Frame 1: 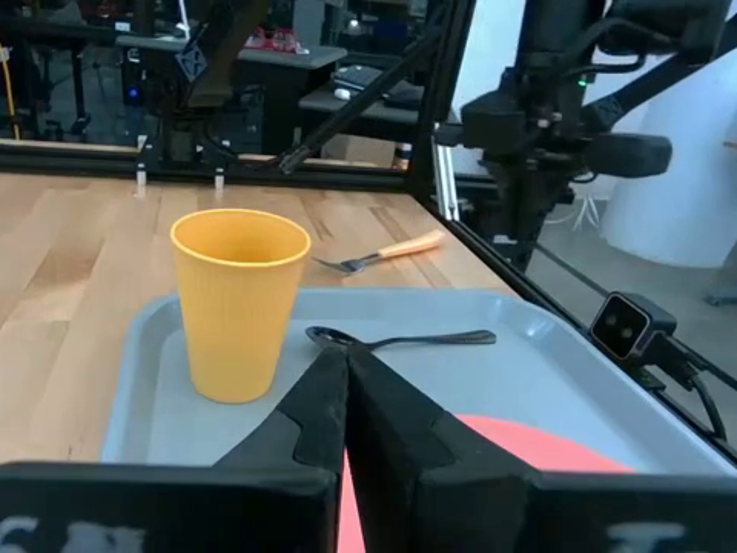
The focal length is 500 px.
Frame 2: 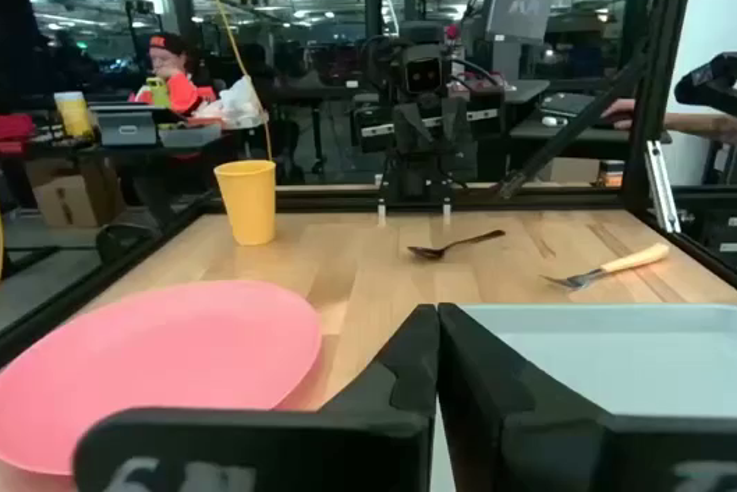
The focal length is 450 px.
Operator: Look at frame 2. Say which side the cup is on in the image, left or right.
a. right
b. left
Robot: b
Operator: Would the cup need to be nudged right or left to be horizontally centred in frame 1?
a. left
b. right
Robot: b
